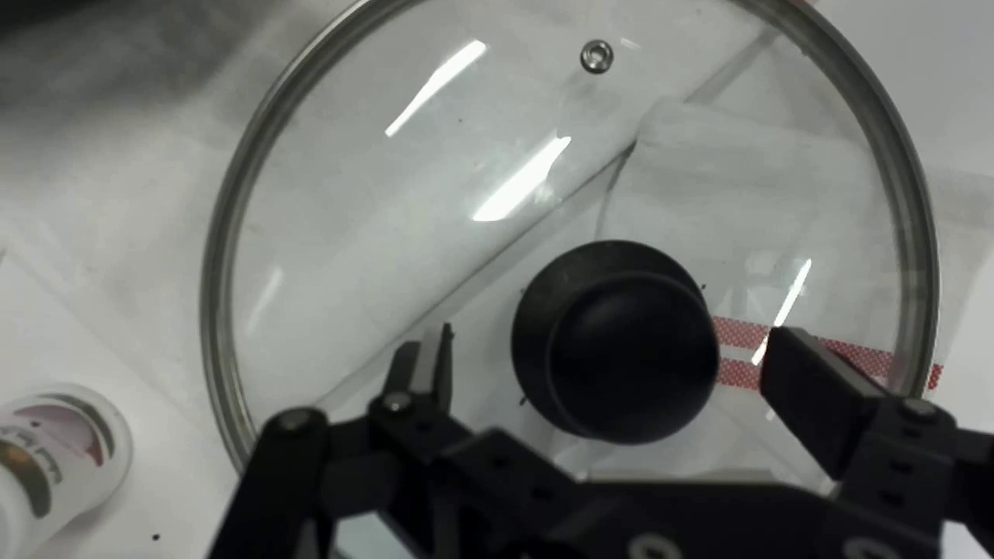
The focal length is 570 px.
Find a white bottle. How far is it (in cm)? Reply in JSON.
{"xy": [65, 458], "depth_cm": 16.5}
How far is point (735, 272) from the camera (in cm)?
20.7
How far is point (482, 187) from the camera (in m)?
0.193
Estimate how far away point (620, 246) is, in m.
0.168
